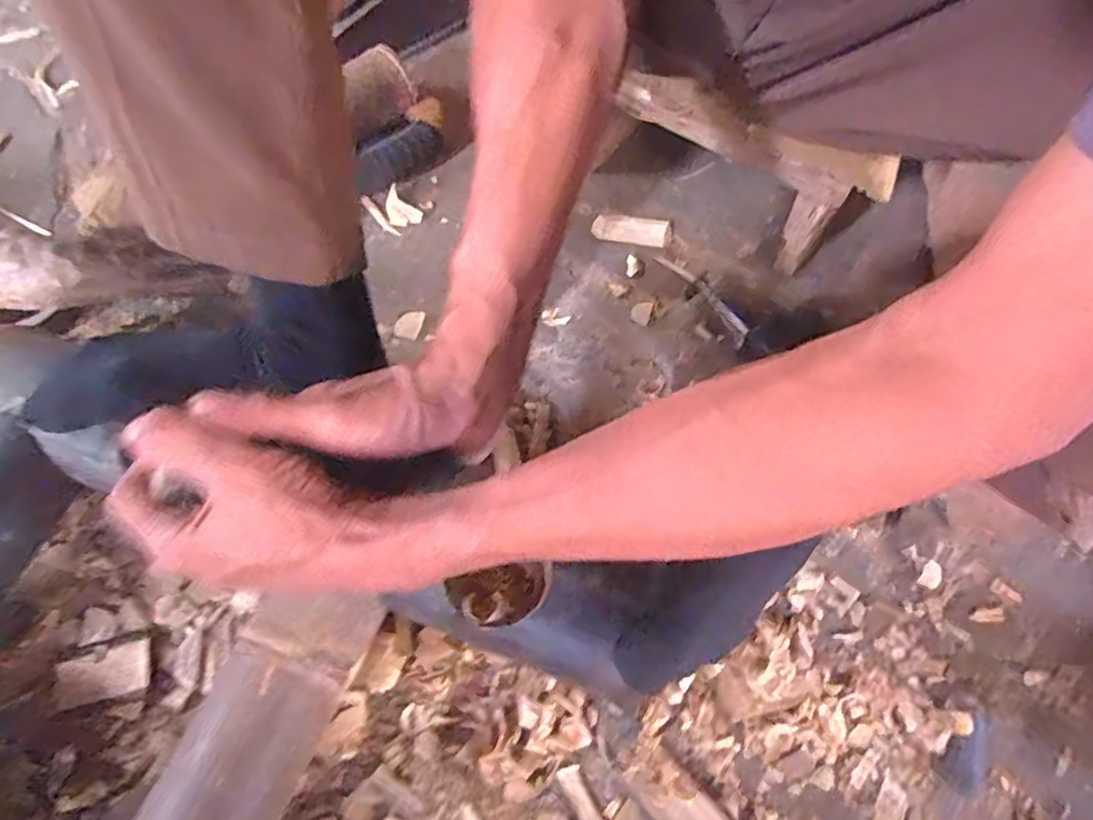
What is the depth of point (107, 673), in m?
0.412
